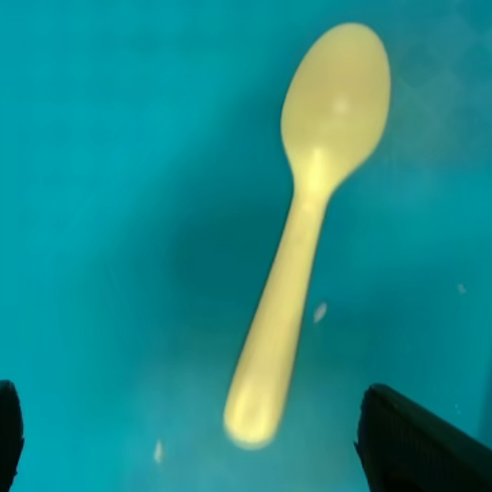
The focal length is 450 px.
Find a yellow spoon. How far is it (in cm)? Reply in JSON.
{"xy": [334, 118], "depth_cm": 14.8}
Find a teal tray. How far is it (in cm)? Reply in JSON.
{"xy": [60, 171], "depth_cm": 18.7}
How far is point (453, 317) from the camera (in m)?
0.158
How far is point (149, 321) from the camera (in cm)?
18.9
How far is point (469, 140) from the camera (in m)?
0.147
